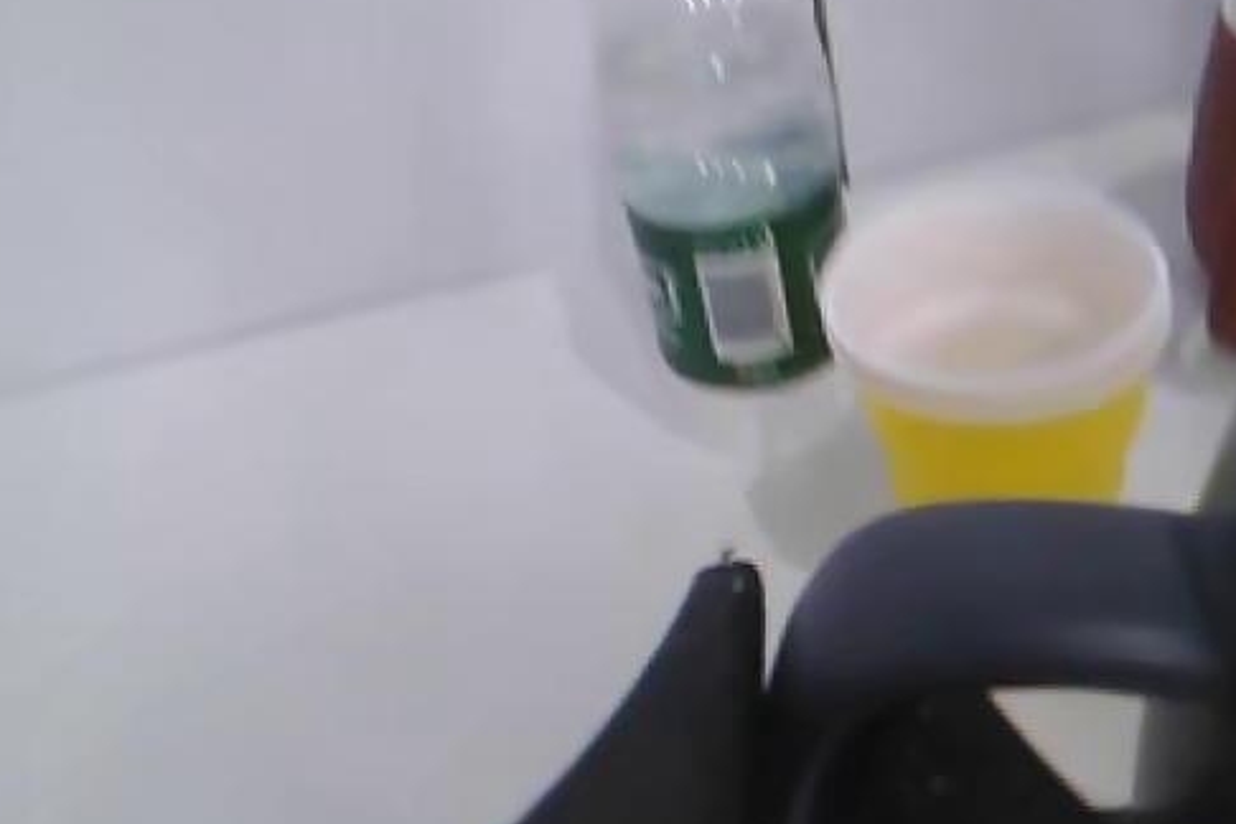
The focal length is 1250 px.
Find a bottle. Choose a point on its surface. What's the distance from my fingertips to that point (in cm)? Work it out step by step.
Where the fingertips would meet: at (801, 696), depth ~ 12.0 cm
Bottle: at (713, 75), depth ~ 29.9 cm
Ahead = object depth - fingertip depth = 29.9 - 12.0 = 17.9 cm
Right of the fingertips ~ -1.7 cm
Down from the fingertips ~ -9.5 cm
Straight-line distance = sqrt(ahead**2 + right**2 + down**2) = sqrt(17.9**2 + (-1.7)**2 + (-9.5)**2) = 20.3 cm
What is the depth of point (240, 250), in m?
0.417
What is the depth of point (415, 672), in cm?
30.1
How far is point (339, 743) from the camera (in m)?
0.287
